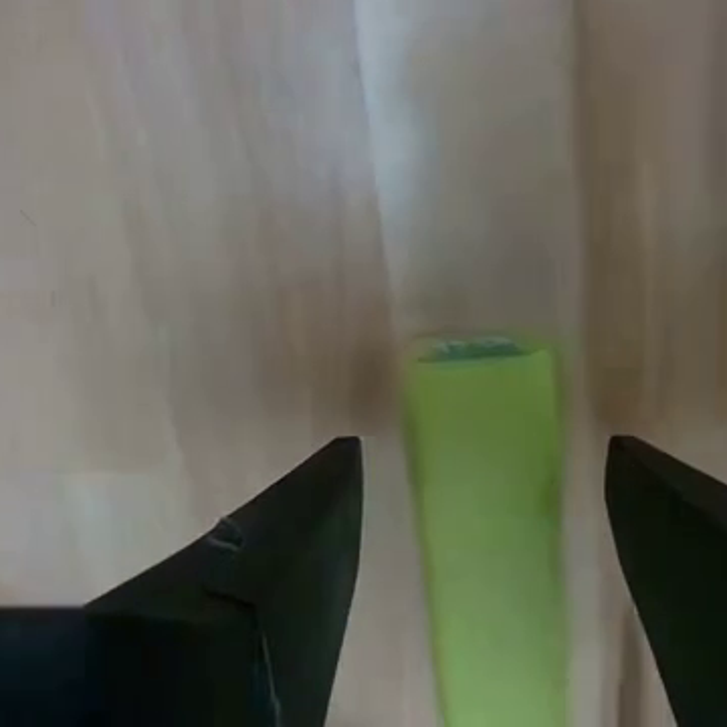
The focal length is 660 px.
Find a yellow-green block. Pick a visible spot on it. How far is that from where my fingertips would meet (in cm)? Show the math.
Where the fingertips would meet: at (499, 471), depth ≈ 10.9 cm
Yellow-green block: at (483, 503), depth ≈ 10.9 cm
Ahead = object depth − fingertip depth = 10.9 − 10.9 = 0.0 cm
Right of the fingertips ≈ -0.3 cm
Down from the fingertips ≈ 0.5 cm
Distance = √(ahead² + right² + down²) = √(0.0² + (-0.3)² + 0.5²) = 0.6 cm
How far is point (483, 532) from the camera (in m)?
0.111
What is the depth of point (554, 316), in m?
0.112
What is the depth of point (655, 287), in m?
0.110
